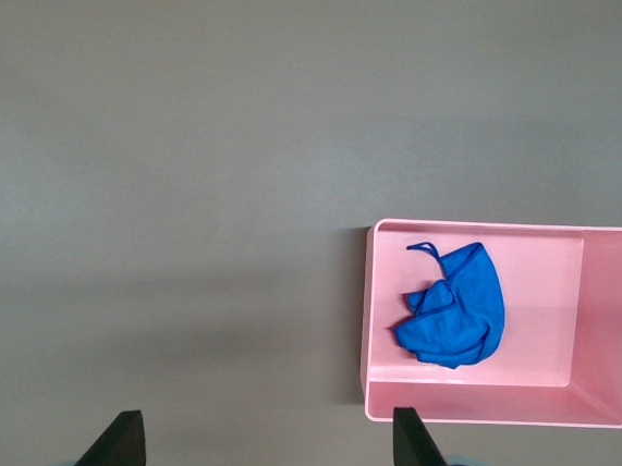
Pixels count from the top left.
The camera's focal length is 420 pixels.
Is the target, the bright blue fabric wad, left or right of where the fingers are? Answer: Right.
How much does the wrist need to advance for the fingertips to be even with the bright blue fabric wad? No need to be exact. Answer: 0.38 m.
